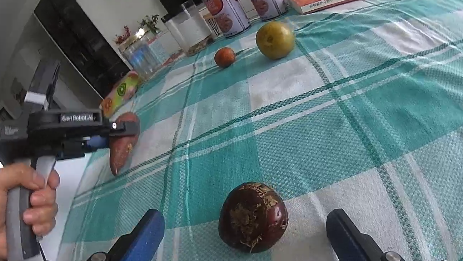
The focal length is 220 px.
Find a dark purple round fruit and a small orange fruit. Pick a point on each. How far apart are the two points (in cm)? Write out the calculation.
Dark purple round fruit: pixel (253, 216), depth ≈ 11.1 cm
Small orange fruit: pixel (225, 57), depth ≈ 30.6 cm
Offset across the image ≈ 17.6 cm
Depth offset = 30.6 - 11.1 = 19.5 cm
Total distance = sqrt(offset across the image^2 + depth offset^2) = sqrt(17.6^2 + 19.5^2) = 26.3 cm
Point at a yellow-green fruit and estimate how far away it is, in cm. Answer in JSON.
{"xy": [275, 40], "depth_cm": 23.7}
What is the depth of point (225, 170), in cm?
18.1
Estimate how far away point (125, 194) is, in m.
0.231
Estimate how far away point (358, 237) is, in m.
0.080
